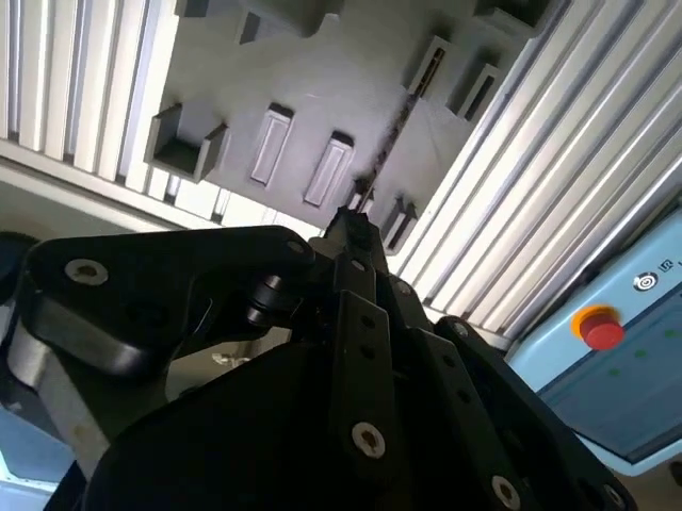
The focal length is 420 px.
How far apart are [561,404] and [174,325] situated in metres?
0.428

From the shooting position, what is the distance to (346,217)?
0.158 m

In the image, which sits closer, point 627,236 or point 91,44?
point 91,44

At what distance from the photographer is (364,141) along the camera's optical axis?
0.987 feet

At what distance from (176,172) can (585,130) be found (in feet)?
0.947

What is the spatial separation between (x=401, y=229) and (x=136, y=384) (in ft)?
0.869

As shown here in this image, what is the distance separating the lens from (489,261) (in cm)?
35.9

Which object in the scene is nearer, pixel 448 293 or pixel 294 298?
pixel 294 298

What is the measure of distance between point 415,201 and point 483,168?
5.6 cm

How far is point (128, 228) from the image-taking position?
13.90 inches

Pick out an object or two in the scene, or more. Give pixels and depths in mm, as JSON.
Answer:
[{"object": "tray", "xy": [321, 86], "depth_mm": 283}, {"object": "red button", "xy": [602, 327], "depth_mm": 326}]

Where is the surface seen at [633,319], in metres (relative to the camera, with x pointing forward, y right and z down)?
(0.348, 0.245, 0.055)

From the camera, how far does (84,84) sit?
0.966 ft

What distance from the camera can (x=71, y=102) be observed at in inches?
11.87

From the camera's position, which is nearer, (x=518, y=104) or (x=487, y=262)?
(x=518, y=104)

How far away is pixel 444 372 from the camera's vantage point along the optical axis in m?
0.087

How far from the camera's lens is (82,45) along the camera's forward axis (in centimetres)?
28.1

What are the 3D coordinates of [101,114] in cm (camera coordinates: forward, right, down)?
(30.5, -17.4, -10.2)
